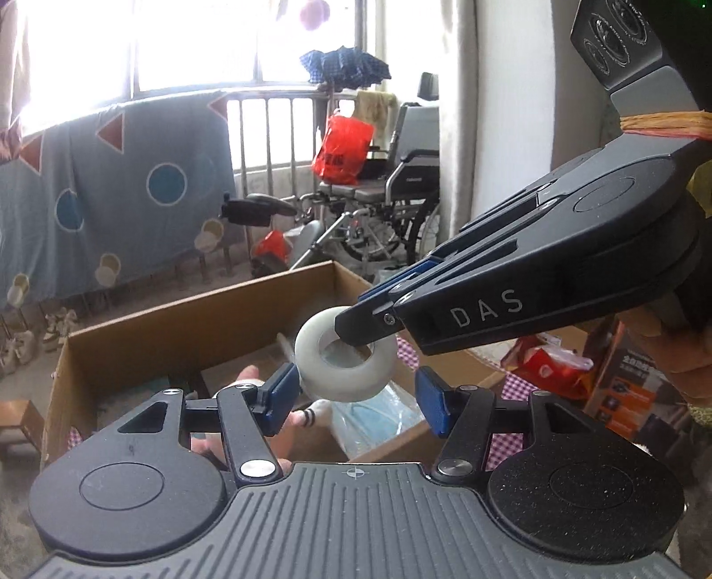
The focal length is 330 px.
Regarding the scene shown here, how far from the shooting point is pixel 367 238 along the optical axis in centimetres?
124.6

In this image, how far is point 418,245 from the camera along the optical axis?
4.388 ft

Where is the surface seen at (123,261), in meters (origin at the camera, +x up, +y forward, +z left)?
(0.153, 1.319, 1.139)

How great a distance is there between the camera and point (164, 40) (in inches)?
45.27

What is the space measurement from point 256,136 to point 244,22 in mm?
750

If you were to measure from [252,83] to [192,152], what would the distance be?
0.52 metres

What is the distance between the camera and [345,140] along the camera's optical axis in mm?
1310

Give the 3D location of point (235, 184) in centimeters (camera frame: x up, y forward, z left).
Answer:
(56.2, 158.7, 63.9)

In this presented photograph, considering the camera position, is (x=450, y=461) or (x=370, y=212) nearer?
(x=450, y=461)

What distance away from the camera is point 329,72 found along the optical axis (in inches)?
49.68

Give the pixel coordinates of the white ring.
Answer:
(346,365)

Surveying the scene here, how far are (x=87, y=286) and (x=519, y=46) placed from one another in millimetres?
1978

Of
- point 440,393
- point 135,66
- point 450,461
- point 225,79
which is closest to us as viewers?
point 450,461

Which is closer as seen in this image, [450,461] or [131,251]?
[450,461]

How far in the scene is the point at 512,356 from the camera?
41.74 inches

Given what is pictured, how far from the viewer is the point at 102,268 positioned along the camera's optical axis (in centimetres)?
125.8

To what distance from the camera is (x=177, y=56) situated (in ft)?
4.05

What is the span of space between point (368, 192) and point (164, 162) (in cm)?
97.0
